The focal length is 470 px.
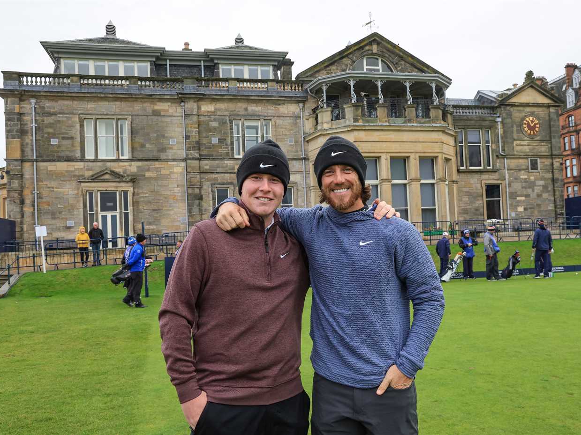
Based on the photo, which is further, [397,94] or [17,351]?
[397,94]

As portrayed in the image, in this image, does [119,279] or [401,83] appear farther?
[401,83]

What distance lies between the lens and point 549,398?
447cm

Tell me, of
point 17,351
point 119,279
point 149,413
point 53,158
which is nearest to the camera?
point 149,413

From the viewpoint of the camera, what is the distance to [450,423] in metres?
3.99

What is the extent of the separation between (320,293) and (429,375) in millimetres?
3166

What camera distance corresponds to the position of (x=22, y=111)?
23.5 meters

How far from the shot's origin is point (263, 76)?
28.5 m

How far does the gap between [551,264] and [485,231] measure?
32.3 ft

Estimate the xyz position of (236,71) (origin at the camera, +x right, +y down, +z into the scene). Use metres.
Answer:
(-3.28, -8.81, 28.35)

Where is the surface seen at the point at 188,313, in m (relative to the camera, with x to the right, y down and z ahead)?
(-0.55, 0.52, 2.54)

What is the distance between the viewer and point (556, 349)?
6.19 meters

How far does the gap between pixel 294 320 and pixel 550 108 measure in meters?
32.6

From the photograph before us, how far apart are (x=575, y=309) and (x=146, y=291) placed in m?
11.1

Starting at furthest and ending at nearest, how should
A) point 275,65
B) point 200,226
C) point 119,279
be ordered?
point 275,65 > point 119,279 > point 200,226

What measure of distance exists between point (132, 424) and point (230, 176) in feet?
71.8

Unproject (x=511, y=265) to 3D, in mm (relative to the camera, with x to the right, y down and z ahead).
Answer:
(8015, 1750, 17075)

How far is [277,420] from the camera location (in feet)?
8.44

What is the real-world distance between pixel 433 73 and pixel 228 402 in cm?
2904

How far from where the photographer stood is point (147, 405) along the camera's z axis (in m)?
4.70

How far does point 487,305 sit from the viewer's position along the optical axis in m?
10.0

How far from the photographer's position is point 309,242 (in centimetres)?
282

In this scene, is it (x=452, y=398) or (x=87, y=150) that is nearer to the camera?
(x=452, y=398)
